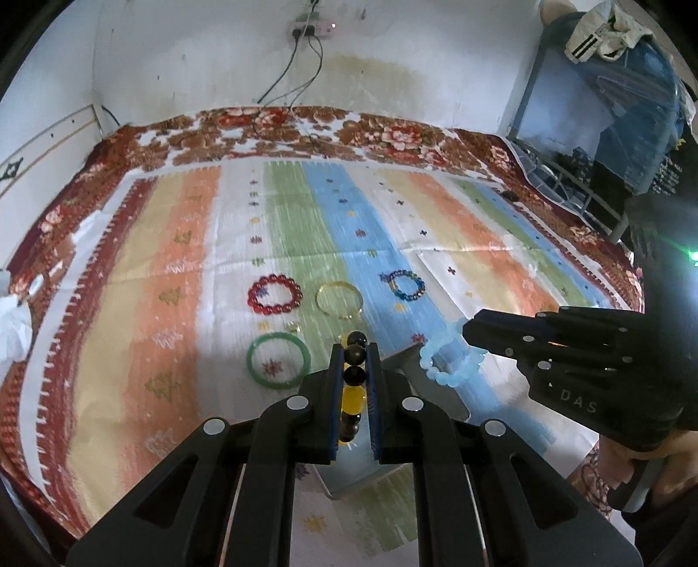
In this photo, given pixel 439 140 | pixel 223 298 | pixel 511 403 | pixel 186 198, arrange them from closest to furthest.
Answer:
pixel 511 403 → pixel 223 298 → pixel 186 198 → pixel 439 140

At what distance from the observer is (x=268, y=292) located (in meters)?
0.358

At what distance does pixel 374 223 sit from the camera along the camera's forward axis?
20.83 inches

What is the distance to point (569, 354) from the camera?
0.098 m

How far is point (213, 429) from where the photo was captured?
6.0 cm

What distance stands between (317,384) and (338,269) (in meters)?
0.334

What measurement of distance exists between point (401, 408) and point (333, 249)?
394 mm

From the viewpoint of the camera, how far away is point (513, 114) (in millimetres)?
1110

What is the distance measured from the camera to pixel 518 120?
110.3cm

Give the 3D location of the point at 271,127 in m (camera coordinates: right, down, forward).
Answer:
(-0.307, -0.598, 0.837)

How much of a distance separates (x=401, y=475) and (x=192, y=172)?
0.761 m

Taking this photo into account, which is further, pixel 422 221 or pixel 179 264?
pixel 422 221

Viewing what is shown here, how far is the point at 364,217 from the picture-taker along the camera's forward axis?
534 millimetres

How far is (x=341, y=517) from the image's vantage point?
17.8 centimetres

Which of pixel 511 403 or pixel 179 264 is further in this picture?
pixel 179 264

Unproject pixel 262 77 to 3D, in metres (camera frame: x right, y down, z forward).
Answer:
(-0.371, -0.852, 0.790)

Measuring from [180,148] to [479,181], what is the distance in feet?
3.657

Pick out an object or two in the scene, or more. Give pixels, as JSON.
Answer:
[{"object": "multicoloured bead bracelet", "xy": [407, 286]}, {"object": "blue rack", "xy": [611, 131]}, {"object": "red bead bracelet", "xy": [275, 295]}, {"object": "green bangle", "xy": [278, 360]}, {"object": "gold bangle", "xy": [339, 301]}, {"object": "pale blue bead bracelet", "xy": [449, 362]}]
